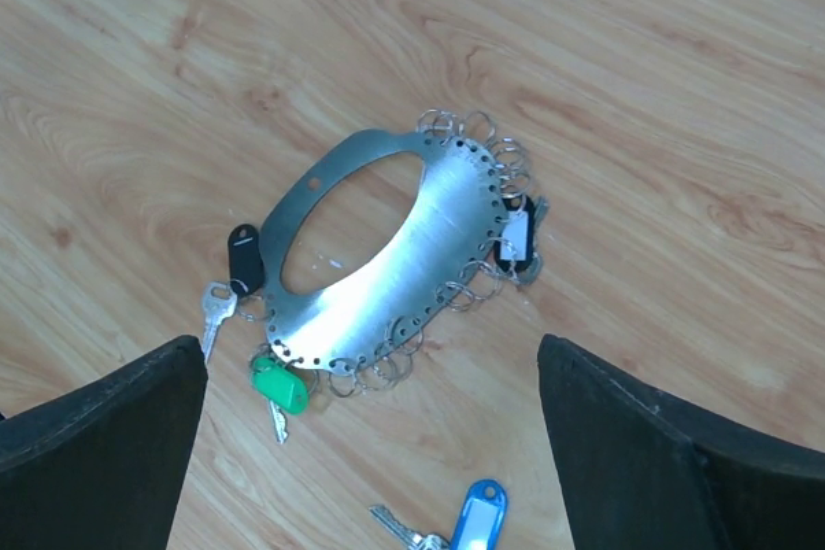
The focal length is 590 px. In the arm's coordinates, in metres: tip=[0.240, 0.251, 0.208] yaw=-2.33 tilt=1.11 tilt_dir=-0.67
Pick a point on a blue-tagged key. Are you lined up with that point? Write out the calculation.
Blue-tagged key: pixel (485, 506)
Spot straight below the gripper: (427, 385)
Offset right in the picture ≈ 0.030 m
Offset up in the picture ≈ -0.065 m
Picture right, in the arm's axes = (cos(yaw), sin(yaw)) = (cos(-2.33), sin(-2.33)) = (-0.688, -0.725)
Picture up, in the arm's axes = (-sin(yaw), cos(yaw)) = (0.725, -0.688)
Move = offset right × picture right + offset up × picture up = 0.030 × (-0.688, -0.725) + (-0.065) × (0.725, -0.688) = (-0.068, 0.023) m
New position = tip + move = (0.240, 0.251) + (-0.068, 0.023) = (0.172, 0.274) m
Length of the move = √((-0.068)² + 0.023²) = 0.072 m
Lined up (within 0.02 m)? 0.072 ≥ 0.02, so no
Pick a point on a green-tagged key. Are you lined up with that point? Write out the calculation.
Green-tagged key: pixel (278, 384)
Spot straight below the gripper: (427, 385)
Offset right in the picture ≈ -0.083 m
Offset up in the picture ≈ 0.000 m
Picture right, in the arm's axes = (cos(yaw), sin(yaw)) = (cos(-2.33), sin(-2.33)) = (-0.688, -0.725)
Picture up, in the arm's axes = (-sin(yaw), cos(yaw)) = (0.725, -0.688)
Move = offset right × picture right + offset up × picture up = -0.083 × (-0.688, -0.725) + 0.000 × (0.725, -0.688) = (0.057, 0.060) m
New position = tip + move = (0.240, 0.251) + (0.057, 0.060) = (0.297, 0.311) m
Length of the move = √(0.057² + 0.060²) = 0.083 m
Lined up (within 0.02 m)? 0.083 ≥ 0.02, so no
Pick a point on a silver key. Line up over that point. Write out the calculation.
Silver key: pixel (218, 305)
Spot straight below the gripper: (427, 385)
Offset right in the picture ≈ -0.130 m
Offset up in the picture ≈ 0.051 m
Picture right, in the arm's axes = (cos(yaw), sin(yaw)) = (cos(-2.33), sin(-2.33)) = (-0.688, -0.725)
Picture up, in the arm's axes = (-sin(yaw), cos(yaw)) = (0.725, -0.688)
Move = offset right × picture right + offset up × picture up = -0.130 × (-0.688, -0.725) + 0.051 × (0.725, -0.688) = (0.126, 0.059) m
New position = tip + move = (0.240, 0.251) + (0.126, 0.059) = (0.366, 0.310) m
Length of the move = √(0.126² + 0.059²) = 0.139 m
Lined up before moving (within 0.02 m)? 0.139 ≥ 0.02, so no
